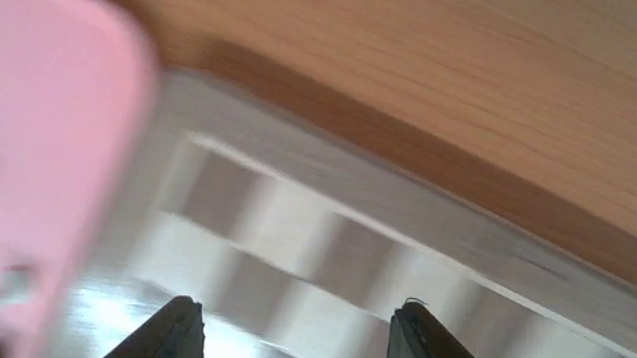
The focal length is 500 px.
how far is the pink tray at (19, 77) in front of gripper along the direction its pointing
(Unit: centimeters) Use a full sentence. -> The forward distance from the fingertips along the gripper's pointing direction to the pink tray at (19, 77) is 14.1 cm.
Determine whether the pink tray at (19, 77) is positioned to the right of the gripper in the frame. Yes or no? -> no
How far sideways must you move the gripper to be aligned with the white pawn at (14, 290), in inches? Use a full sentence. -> Lining my fingers up with the white pawn at (14, 290) takes a sideways move of 5.3 in left.
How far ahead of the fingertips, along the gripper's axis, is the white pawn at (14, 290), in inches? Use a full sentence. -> The approach-axis offset between the TCP and the white pawn at (14, 290) is 4.2 in.
